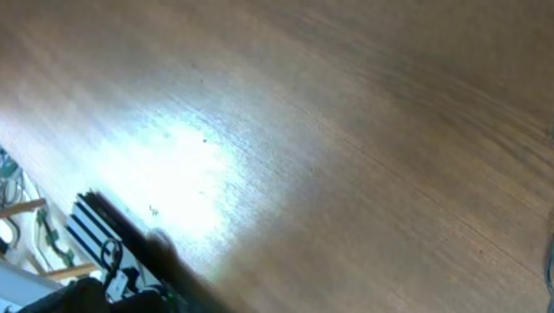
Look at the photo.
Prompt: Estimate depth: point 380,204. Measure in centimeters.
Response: 43.3 centimeters

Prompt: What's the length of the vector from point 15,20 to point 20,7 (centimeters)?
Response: 2.4 centimeters

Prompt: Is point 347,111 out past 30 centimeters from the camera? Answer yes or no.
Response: Yes

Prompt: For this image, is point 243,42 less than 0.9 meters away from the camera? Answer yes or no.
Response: Yes

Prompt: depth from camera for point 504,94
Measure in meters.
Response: 0.365 meters

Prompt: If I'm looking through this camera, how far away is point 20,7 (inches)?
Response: 29.0 inches

